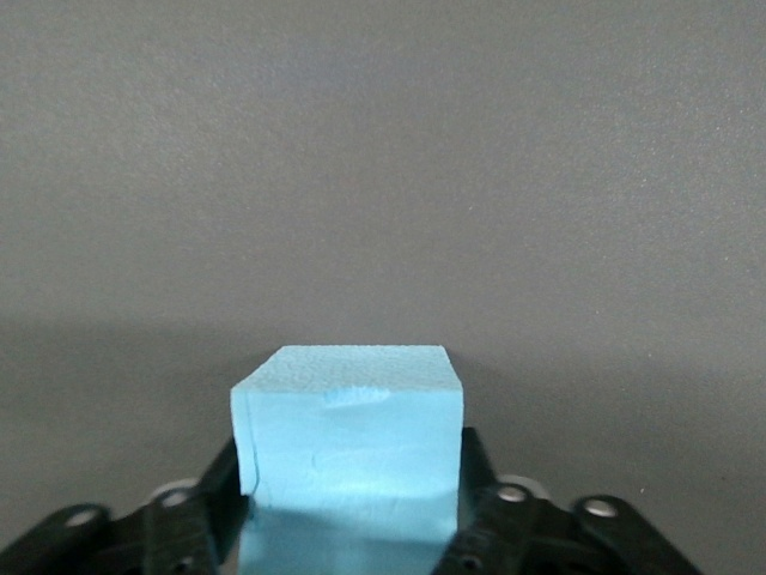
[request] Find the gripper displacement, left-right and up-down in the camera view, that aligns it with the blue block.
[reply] The offset is 0.0 cm left and 2.8 cm up.
